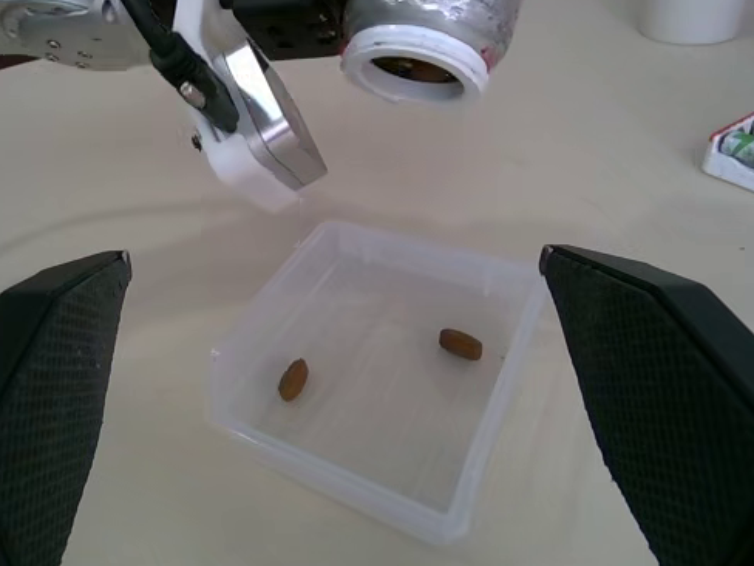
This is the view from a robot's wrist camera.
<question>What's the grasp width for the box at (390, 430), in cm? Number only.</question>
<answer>12</answer>
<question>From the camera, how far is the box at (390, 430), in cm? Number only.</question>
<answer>24</answer>
